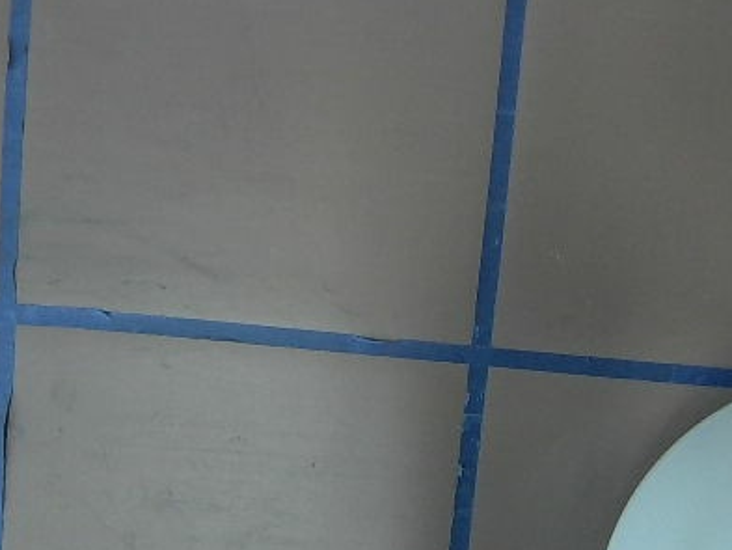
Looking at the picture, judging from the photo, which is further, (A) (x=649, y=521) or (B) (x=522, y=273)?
(B) (x=522, y=273)

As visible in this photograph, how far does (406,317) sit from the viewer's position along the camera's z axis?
1.414 feet

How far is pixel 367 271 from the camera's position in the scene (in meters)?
0.430

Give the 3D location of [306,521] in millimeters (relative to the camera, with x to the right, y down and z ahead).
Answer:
(-31, 126, 440)

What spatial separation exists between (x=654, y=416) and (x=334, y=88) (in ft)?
0.751

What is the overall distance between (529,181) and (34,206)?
24.6 centimetres

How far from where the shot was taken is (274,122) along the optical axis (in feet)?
1.403

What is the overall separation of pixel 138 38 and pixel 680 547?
0.340m

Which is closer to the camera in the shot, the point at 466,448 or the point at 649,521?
the point at 649,521

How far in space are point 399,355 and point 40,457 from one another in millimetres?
191

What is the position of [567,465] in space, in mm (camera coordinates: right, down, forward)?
(102, 97, 432)

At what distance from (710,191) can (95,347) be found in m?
0.316

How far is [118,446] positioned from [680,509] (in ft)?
0.898

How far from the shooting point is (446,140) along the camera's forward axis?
424mm

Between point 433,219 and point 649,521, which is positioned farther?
point 433,219

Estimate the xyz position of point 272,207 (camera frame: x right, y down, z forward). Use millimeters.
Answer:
(-46, -33, 431)

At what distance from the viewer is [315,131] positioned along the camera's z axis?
42.7 centimetres

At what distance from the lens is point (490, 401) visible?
43.2 centimetres

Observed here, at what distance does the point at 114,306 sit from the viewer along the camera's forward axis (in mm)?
437

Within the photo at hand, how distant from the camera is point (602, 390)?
42.9 cm

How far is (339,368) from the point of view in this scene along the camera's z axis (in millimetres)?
434
